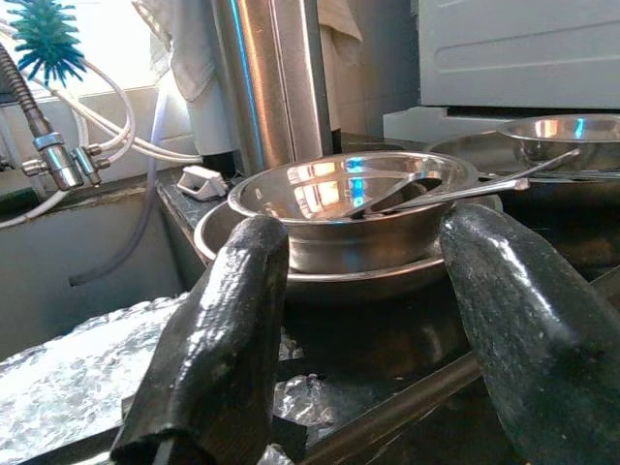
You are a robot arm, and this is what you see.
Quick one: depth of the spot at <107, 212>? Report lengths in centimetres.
52.6 cm

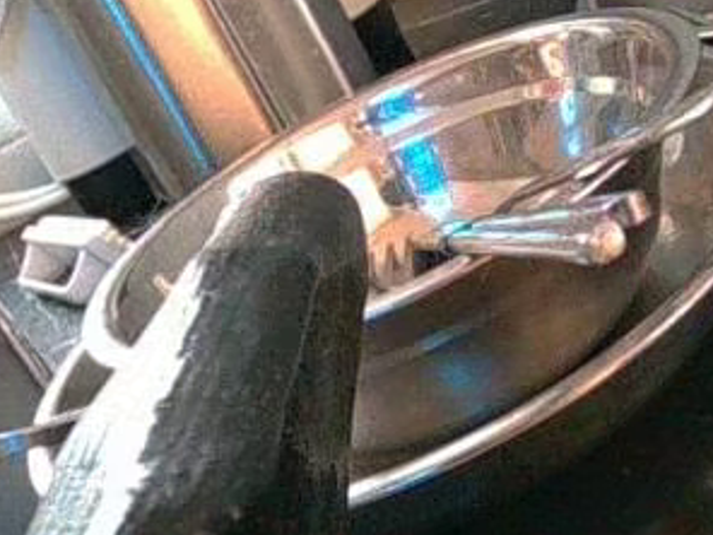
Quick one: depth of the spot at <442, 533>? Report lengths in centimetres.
17.3 cm

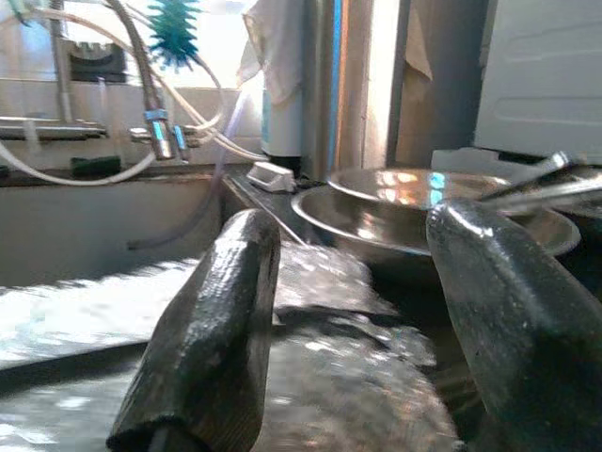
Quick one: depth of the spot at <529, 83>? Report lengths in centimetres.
52.1 cm

